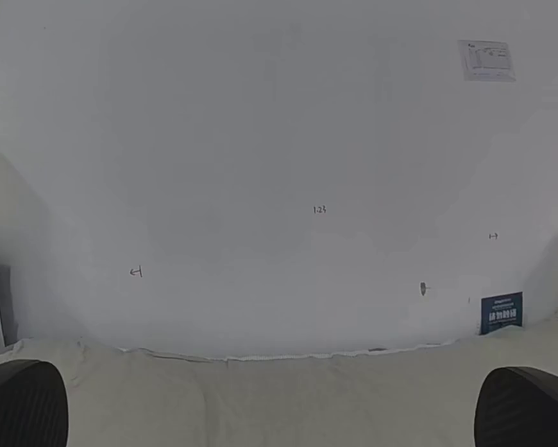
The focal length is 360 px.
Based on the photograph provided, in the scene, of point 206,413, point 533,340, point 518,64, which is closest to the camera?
point 206,413

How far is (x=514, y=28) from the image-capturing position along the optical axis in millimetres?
1103

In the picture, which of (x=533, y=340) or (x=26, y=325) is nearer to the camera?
(x=533, y=340)

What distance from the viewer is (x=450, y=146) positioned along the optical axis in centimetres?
114.1

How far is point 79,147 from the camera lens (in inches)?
48.14

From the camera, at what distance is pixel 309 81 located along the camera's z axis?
1160mm

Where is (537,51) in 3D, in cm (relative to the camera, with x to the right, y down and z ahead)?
(103.1, -65.2, 110.0)

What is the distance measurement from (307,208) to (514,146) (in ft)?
2.596

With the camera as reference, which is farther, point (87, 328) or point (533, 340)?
point (87, 328)

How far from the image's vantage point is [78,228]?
123.6 centimetres

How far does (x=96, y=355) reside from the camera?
1.038 metres

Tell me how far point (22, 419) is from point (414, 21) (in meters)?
1.425

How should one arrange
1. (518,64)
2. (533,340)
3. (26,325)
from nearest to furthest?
(533,340) < (518,64) < (26,325)

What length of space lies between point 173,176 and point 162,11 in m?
0.643

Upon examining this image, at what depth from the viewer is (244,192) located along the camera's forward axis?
1187 millimetres

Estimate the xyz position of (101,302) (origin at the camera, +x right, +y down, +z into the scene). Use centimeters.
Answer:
(-65.4, 30.2, 123.7)

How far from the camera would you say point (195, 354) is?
1.214 m

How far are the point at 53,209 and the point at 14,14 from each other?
0.990 m

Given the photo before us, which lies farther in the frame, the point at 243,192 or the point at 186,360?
the point at 243,192

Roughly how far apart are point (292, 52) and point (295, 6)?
192 millimetres

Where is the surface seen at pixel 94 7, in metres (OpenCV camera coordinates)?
(-0.763, -0.868, 1.194)

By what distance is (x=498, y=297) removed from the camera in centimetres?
114.4

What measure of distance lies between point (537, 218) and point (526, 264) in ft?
0.558
